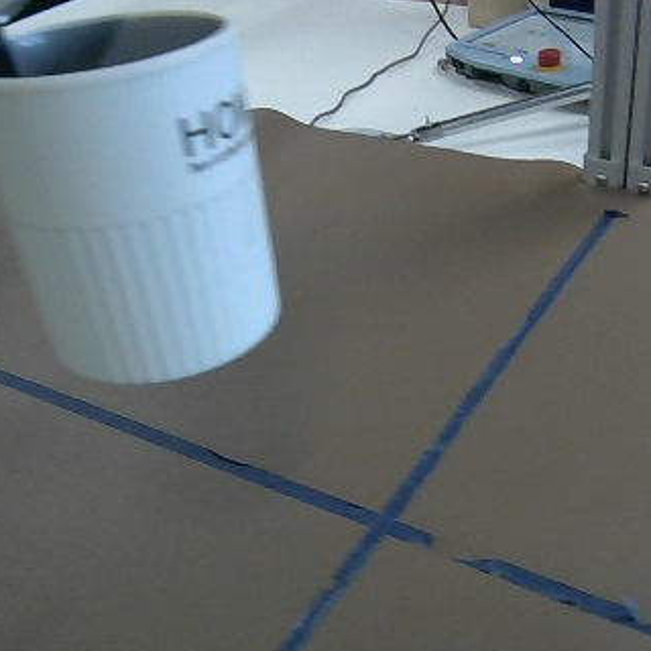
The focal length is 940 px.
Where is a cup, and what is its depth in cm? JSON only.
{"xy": [119, 141], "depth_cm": 27.8}
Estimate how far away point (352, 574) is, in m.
0.437
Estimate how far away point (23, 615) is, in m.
0.430
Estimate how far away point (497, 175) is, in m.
0.758
